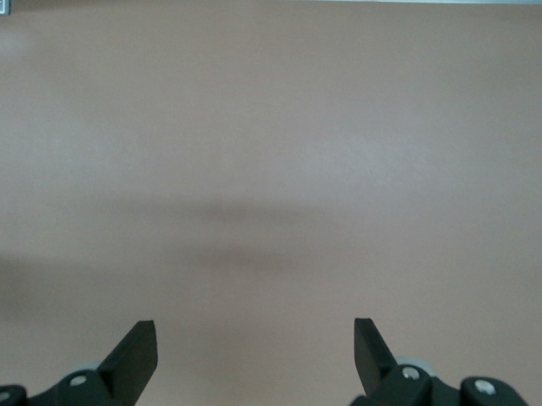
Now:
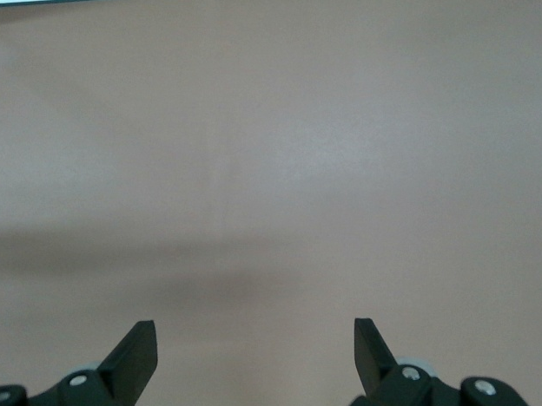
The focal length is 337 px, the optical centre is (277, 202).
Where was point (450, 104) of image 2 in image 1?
[507, 163]
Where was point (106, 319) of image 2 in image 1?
[88, 337]
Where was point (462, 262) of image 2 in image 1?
[491, 348]
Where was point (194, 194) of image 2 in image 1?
[197, 221]
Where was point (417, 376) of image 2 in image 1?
on the gripper
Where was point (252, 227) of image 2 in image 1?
[254, 267]
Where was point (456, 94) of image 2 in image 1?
[517, 151]
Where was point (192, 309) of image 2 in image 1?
[178, 343]
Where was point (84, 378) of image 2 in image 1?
on the gripper
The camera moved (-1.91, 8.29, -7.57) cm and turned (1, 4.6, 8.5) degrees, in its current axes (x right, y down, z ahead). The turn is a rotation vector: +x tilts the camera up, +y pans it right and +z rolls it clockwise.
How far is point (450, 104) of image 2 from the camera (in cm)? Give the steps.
Same point in image 1: (507, 163)
Lens distortion: small
Without the rotation = (507, 163) rotated by (-1, -4.6, -8.5) degrees = (462, 141)
Disparity in y = 141 − 104 = 37 px
Pixels from centre = 141 − 202 = -61 px
Depth = (focal length × move down − pixels from centre × move ahead) ÷ disparity = (337 × 8.29 − (-61) × (-7.57)) ÷ 37 = (2793.73 − 461.77) ÷ 37 = 2331.96 ÷ 37 = 63.0 cm
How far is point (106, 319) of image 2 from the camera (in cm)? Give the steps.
Same point in image 1: (88, 337)
Lens distortion: small
Without the rotation = (88, 337) rotated by (-1, -4.6, -8.5) degrees = (73, 381)
Disparity in y = 381 − 319 = 62 px
Pixels from centre = 381 − 202 = 179 px
Depth = (focal length × move down − pixels from centre × move ahead) ÷ disparity = (337 × 8.29 − 179 × (-7.57)) ÷ 62 = (2793.73 − (-1355.03)) ÷ 62 = 4148.76 ÷ 62 = 66.9 cm
